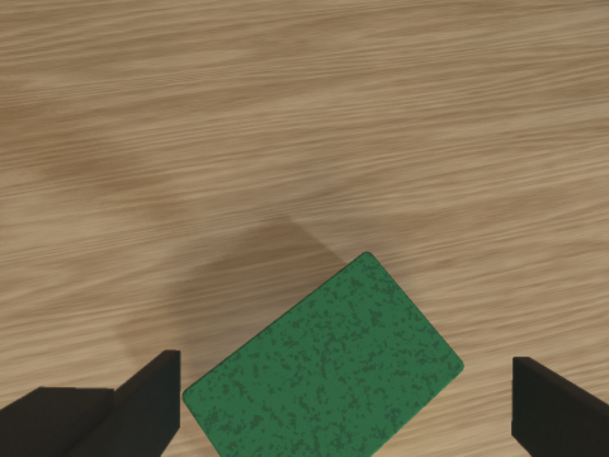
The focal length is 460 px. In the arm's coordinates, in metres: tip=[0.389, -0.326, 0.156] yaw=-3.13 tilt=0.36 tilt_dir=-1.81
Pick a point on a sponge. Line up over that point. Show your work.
Sponge: pixel (326, 373)
Spot straight below the gripper: (319, 392)
Error right in the picture ~ 0.003 m
Error up in the picture ~ 0.008 m
Picture right, in the arm's axes = (cos(yaw), sin(yaw)) = (cos(-3.13), sin(-3.13)) = (-1.000, -0.012)
Picture up, in the arm's axes = (-sin(yaw), cos(yaw)) = (0.012, -1.000)
Move = error right * picture right + error up * picture up = 0.003 * (-1.000, -0.012) + 0.008 * (0.012, -1.000) = (-0.003, -0.008) m
Goal = tip + move = (0.389, -0.326) + (-0.003, -0.008) = (0.386, -0.334) m
Length of the move = sqrt((-0.003)**2 + (-0.008)**2) = 0.009 m
Lined up already (within 0.02 m)? 0.009 < 0.02, so yes
